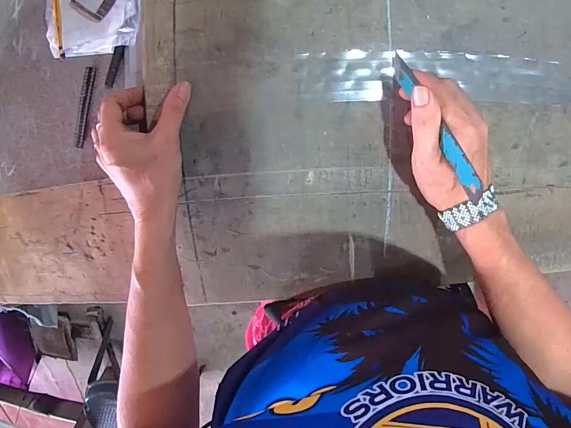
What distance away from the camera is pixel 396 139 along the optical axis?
0.384 meters

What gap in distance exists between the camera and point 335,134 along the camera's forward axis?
38.5 cm

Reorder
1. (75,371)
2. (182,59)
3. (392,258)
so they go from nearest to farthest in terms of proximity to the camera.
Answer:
(182,59), (392,258), (75,371)

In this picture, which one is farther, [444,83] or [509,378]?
[444,83]

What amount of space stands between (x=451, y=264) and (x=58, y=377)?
204.3cm

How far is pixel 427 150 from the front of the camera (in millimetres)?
306

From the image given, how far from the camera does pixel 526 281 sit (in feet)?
0.959

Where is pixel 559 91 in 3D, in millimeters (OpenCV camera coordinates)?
(298, -147, 354)

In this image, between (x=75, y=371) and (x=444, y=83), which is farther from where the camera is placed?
(x=75, y=371)

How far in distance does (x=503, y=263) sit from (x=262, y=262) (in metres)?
0.249

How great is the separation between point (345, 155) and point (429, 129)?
10.7cm

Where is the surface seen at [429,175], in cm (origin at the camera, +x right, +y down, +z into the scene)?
(11.9, -3.3, 31.6)

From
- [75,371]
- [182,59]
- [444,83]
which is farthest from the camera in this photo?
[75,371]

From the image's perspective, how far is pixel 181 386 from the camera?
349mm

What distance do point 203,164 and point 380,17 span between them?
0.227 m

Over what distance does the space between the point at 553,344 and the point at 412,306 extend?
136mm

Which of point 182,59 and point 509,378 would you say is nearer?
point 509,378

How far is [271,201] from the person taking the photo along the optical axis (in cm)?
41.2

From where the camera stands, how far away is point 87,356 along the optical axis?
1.708 meters

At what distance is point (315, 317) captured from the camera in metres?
0.371

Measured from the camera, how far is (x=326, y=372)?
27.2 cm

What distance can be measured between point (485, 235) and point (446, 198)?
0.158ft

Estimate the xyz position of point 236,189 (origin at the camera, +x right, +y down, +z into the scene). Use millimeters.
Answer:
(-50, -25, 407)
